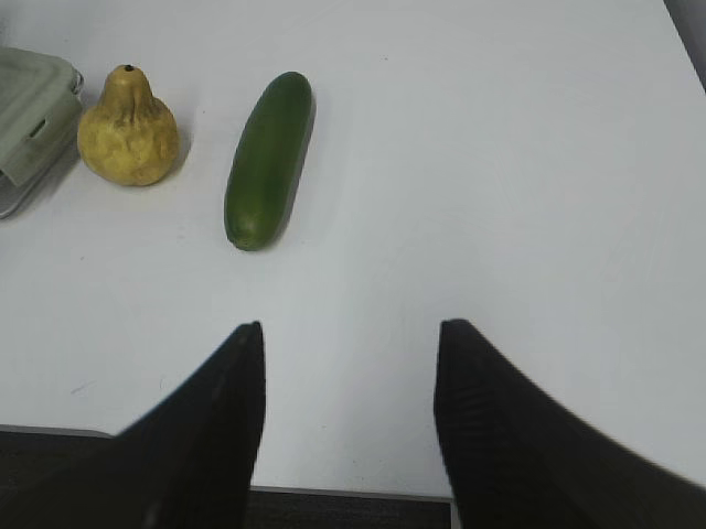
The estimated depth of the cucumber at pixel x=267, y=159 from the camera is 41 cm.
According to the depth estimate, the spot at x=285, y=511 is 32 cm from the camera.
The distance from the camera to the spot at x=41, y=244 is 41 cm.
